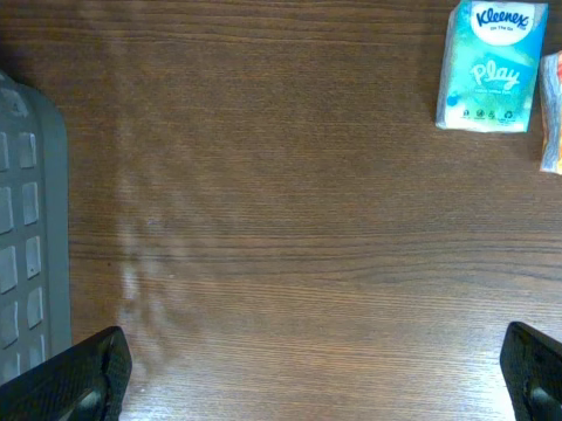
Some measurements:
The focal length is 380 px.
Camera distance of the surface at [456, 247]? 0.268 m
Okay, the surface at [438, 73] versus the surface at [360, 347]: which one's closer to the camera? the surface at [438, 73]
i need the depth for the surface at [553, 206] 0.251 m
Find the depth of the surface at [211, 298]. 0.311 m
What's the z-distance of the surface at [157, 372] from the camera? 0.332 m
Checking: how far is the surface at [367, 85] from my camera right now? 0.260 m
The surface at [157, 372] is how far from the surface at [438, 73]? 0.324 m
